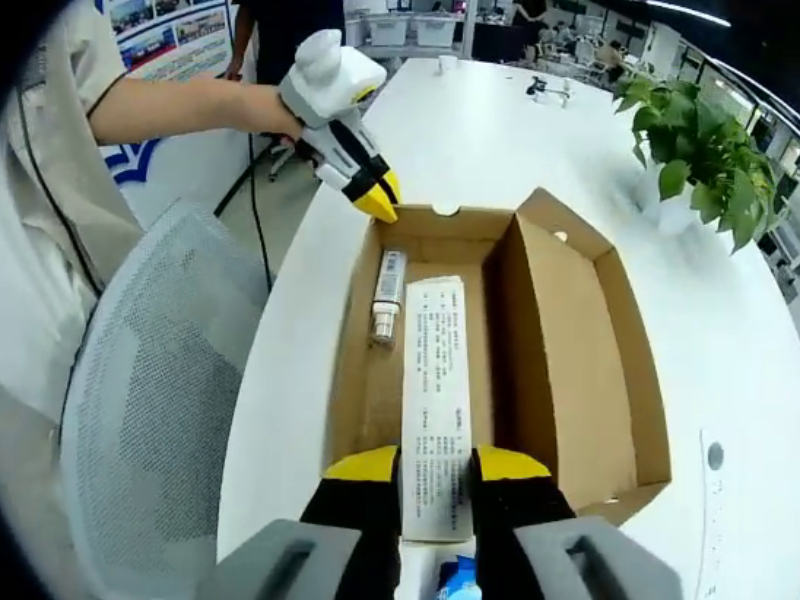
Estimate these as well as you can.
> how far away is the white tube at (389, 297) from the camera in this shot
31.5 cm.
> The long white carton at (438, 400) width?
2.7 cm.
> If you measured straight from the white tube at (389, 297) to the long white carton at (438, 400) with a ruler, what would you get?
20.8 cm.
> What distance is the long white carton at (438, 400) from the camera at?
12.0 cm.
